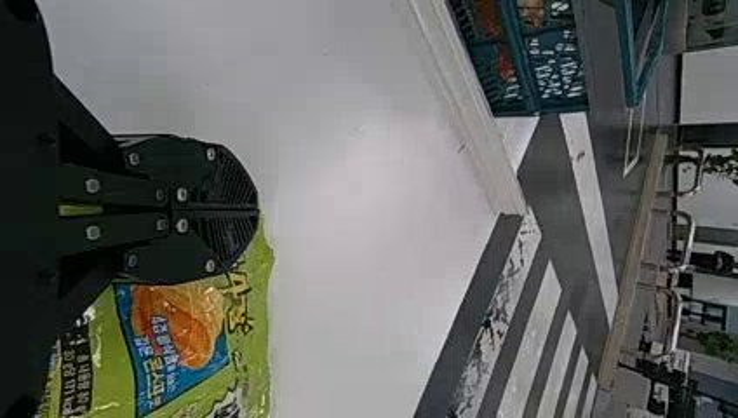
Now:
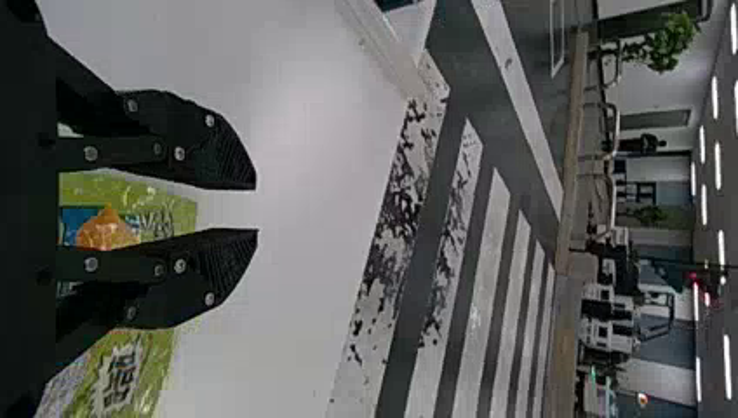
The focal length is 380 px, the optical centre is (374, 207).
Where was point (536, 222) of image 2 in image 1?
[585, 325]
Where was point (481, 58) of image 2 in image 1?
[554, 146]
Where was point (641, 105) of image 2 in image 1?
[719, 220]
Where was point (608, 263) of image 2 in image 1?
[660, 389]
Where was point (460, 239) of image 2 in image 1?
[500, 332]
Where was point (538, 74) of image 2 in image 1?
[610, 168]
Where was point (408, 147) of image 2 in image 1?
hidden
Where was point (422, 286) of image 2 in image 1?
[449, 378]
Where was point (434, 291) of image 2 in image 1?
[461, 387]
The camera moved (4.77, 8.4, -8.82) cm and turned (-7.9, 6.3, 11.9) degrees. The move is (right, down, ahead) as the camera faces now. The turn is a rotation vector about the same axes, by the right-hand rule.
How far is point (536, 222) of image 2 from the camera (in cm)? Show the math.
In image 1: (585, 325)
Lens distortion: small
With the camera's turn undone = (585, 325) rotated by (7.9, -6.3, -11.9) degrees = (542, 227)
Parallax in x = 542 - 536 = 6 px, too small to triangulate
Estimated depth ≈ 463.9 cm
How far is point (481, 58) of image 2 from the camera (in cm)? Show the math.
In image 1: (554, 146)
Lens distortion: small
With the camera's turn undone = (554, 146) rotated by (7.9, -6.3, -11.9) degrees = (490, 63)
Parallax in x = 490 - 481 = 9 px, too small to triangulate
Estimated depth ≈ 298.0 cm
